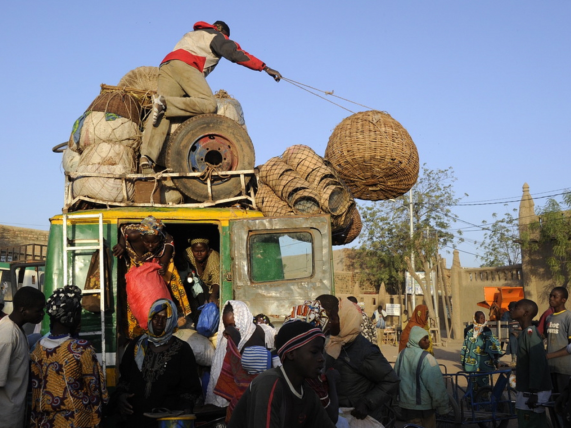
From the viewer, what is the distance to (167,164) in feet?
24.5

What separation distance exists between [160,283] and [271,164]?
1.82m

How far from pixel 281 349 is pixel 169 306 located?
1.95 metres

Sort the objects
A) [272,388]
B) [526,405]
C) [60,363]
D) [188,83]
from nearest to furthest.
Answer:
[272,388] → [60,363] → [526,405] → [188,83]

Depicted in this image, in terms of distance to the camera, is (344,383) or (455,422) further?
(455,422)

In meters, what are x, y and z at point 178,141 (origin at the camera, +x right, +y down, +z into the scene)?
(-1.20, -0.82, 7.41)

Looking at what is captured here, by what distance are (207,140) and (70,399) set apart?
12.4 feet

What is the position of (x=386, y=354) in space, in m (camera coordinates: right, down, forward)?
(3.22, 4.51, 20.95)

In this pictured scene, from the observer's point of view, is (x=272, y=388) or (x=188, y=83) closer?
(x=272, y=388)

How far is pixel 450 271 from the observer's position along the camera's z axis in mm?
34604

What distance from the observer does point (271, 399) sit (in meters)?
2.93

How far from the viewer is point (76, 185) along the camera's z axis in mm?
7283

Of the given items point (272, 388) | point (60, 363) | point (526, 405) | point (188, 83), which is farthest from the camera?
point (188, 83)

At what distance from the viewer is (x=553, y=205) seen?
1006 inches

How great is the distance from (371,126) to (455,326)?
24.9 m

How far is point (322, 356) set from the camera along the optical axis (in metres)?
3.13

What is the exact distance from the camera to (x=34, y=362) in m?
4.58

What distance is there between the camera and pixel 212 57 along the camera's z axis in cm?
815

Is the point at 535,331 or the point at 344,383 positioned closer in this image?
the point at 344,383

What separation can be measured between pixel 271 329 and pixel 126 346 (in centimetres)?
215

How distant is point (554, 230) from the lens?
24.3 metres

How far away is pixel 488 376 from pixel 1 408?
7225 millimetres

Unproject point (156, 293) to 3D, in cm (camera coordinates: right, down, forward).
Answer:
(-128, 80, 655)
